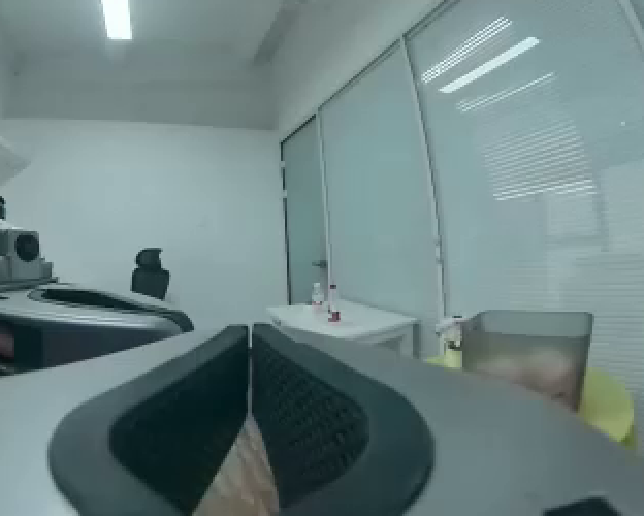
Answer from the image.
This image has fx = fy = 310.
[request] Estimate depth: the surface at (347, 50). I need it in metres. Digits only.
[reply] 2.03
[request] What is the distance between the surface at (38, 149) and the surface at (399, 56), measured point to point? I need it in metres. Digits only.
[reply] 3.32
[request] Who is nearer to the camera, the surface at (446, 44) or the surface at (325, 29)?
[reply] surface at (446, 44)
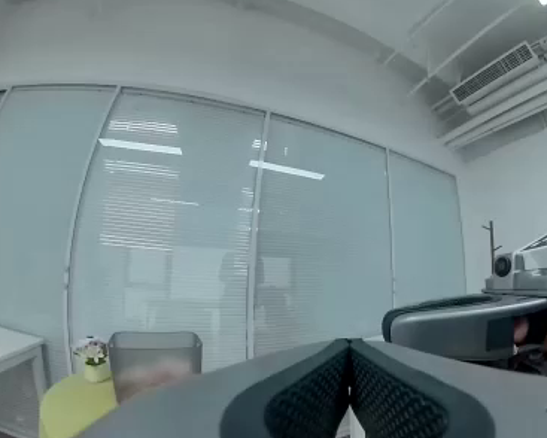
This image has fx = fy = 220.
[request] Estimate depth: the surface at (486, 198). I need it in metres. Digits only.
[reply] 1.64
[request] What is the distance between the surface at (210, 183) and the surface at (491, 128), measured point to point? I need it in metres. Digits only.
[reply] 2.46
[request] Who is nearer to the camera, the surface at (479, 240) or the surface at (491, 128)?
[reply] surface at (491, 128)
